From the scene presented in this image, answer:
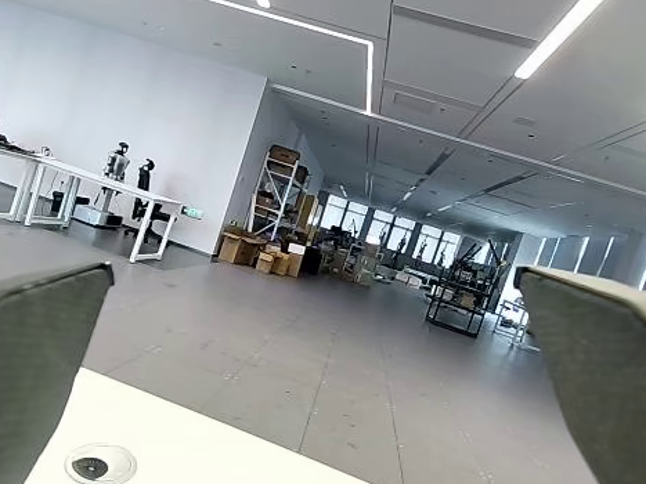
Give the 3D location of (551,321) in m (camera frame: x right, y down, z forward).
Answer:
(0.044, 0.015, 0.081)

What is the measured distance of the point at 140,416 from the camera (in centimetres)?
43.7

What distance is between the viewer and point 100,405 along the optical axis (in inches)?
17.06

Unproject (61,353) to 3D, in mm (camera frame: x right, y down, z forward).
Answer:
(-47, 20, 75)

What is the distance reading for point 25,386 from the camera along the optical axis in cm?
6.3

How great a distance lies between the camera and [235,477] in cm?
39.4

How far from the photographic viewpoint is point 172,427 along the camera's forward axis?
1.426 ft

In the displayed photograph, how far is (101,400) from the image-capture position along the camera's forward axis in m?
0.442

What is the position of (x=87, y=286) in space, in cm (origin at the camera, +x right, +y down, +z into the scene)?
(-4.7, 0.9, 8.3)

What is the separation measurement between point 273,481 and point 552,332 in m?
0.400

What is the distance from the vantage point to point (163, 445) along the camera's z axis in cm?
40.5

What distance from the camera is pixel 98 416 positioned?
1.363 ft

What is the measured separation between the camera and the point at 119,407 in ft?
1.447
